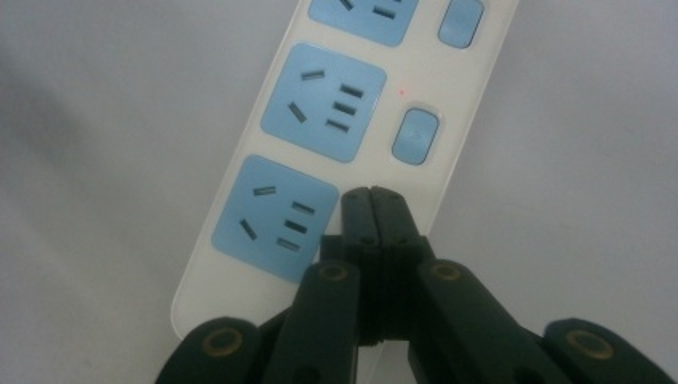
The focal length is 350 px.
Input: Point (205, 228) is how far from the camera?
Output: I'd say 0.116 meters.
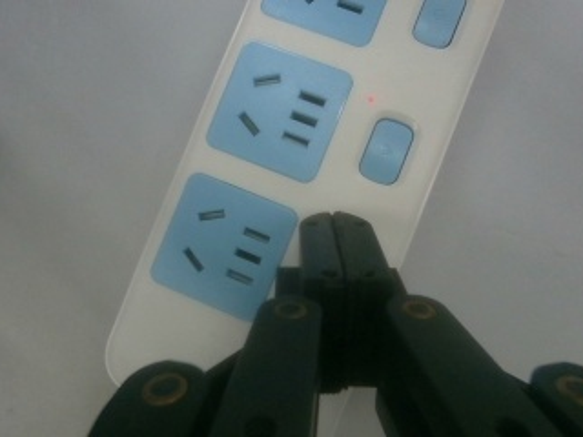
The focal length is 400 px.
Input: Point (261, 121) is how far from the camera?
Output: I'd say 0.114 meters.
